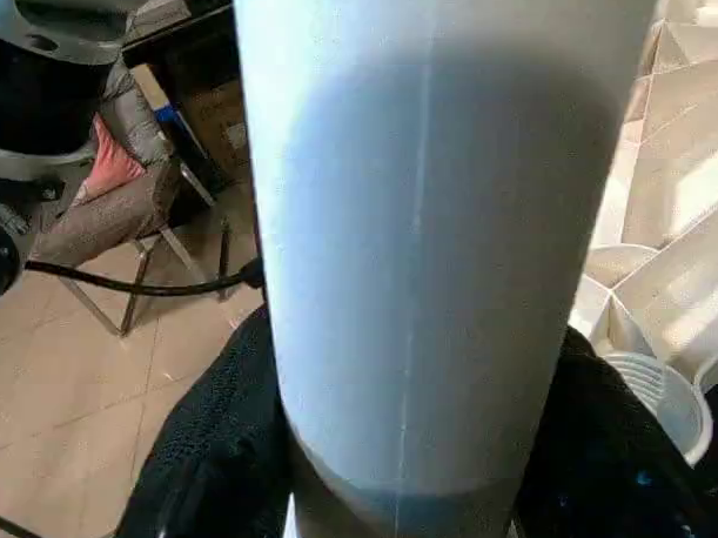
Prompt: Estimate the camera's range to the leg at (444, 226). Measure in cm. Number only.
Response: 4.9

Prompt: Depth estimate for the surface at (487, 461), please. Measure in cm. Number only.
Response: 6.7

Prompt: I'm wondering how far the surface at (583, 38) is from the leg at (444, 226). Measure in cm. Number only.
Response: 2.1

Prompt: Is the surface at (472, 455) out past 3 centimetres from the camera?
Response: yes

Prompt: Which one is closer up, the surface at (583, 38) or the surface at (638, 434)?
Response: surface at (583, 38)

Prompt: Which one is more in the foreground, the surface at (467, 432) or the surface at (552, 22)?
Response: surface at (552, 22)

